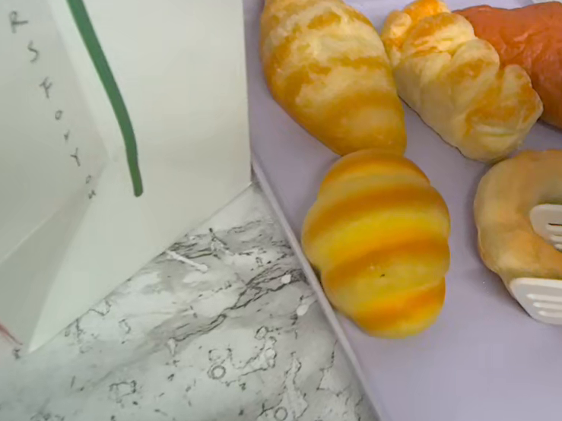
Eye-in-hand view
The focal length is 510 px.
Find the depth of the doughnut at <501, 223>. Approximately 24.5 centimeters
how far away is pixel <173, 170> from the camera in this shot Approximately 24.4 centimeters
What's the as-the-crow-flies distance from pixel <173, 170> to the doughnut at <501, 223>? Approximately 15.3 centimeters
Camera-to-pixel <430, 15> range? Approximately 30.1 centimeters
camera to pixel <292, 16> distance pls Approximately 29.5 centimeters
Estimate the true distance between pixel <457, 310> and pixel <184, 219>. Approximately 13.5 centimeters
